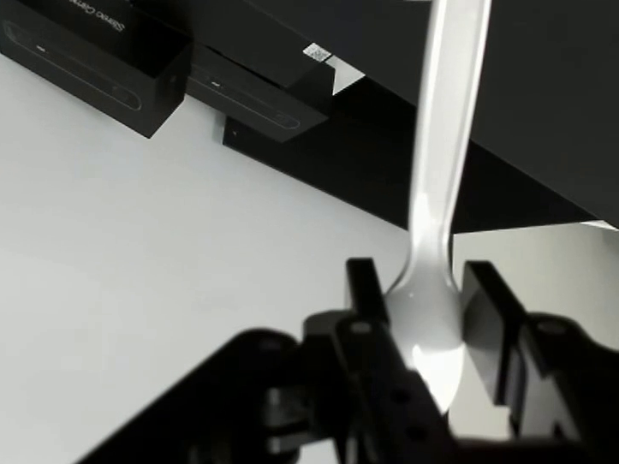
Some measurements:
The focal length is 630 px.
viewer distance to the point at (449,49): 14.5 centimeters
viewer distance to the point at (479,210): 106.9 centimeters
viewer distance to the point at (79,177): 76.2 centimeters
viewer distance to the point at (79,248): 75.2 centimeters
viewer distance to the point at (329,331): 13.3 centimeters
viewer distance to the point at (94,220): 76.8 centimeters
